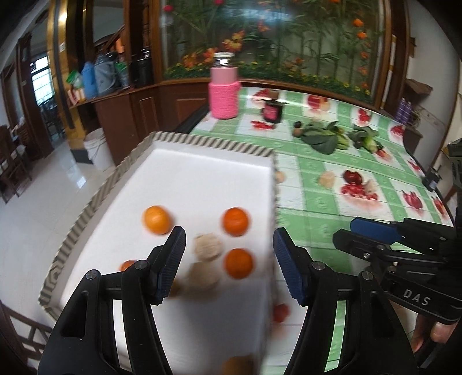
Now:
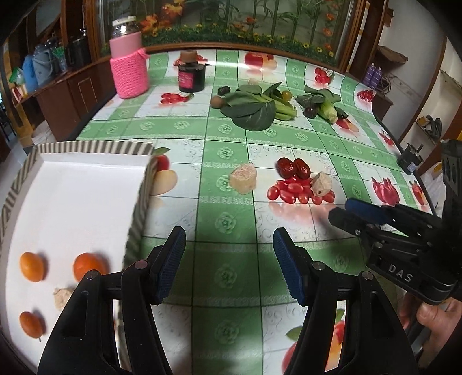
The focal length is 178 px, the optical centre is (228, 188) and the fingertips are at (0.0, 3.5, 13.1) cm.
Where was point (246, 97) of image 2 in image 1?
[317, 130]
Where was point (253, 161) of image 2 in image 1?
[328, 172]
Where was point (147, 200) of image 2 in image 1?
[273, 184]
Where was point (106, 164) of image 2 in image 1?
[229, 159]
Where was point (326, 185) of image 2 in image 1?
[372, 190]
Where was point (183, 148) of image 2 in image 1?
[284, 159]
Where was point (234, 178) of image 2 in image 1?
[322, 178]
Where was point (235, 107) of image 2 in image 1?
[310, 137]
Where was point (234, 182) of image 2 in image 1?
[322, 181]
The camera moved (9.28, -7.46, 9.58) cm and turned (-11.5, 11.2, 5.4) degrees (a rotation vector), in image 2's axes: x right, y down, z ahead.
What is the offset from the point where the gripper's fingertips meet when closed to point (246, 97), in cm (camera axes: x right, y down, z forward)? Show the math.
Match in image 1: (317, 130)
Lens distortion: too large to triangulate
Depth ≈ 27.6 cm
Right of the camera ≈ 3.0 cm
Down from the camera ≈ -15.7 cm
From the fingertips = (right, down, depth) − fingertips = (3.0, -15.7, 27.6) − (0.0, 3.5, 13.1) = (3.0, -19.2, 14.5) cm
Would closing now pinch that exact spot? no
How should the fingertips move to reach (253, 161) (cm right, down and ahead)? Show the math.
Match in image 1: (328, 172)
Lens distortion: too large to triangulate
Depth ≈ 22.3 cm
Right of the camera = (x − centre x) × depth / focal length = (253 − 228) × 22.3 / 178 = 3.1 cm
Down from the camera = (y − centre y) × depth / focal length = (161 − 188) × 22.3 / 178 = -3.4 cm
From the fingertips = (right, down, depth) − fingertips = (3.1, -3.4, 22.3) − (0.0, 3.5, 13.1) = (3.1, -6.9, 9.2) cm
Would closing now pinch that exact spot? no
